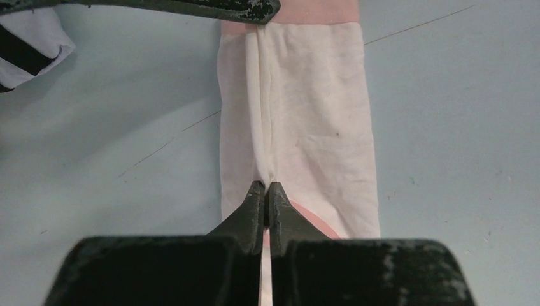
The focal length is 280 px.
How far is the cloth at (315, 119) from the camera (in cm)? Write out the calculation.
Actual size ≈ 9.2 cm
Edge pixels: (221, 123), (370, 117)
Size in pixels = √((370 − 221)² + (123 − 117)²) = 149 px
Distance from the camera = focal length × actual size ÷ size in pixels = 280 × 9.2 ÷ 149 = 17.3 cm
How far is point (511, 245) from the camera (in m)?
0.169
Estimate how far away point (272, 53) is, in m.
0.157
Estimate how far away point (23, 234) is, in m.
0.261
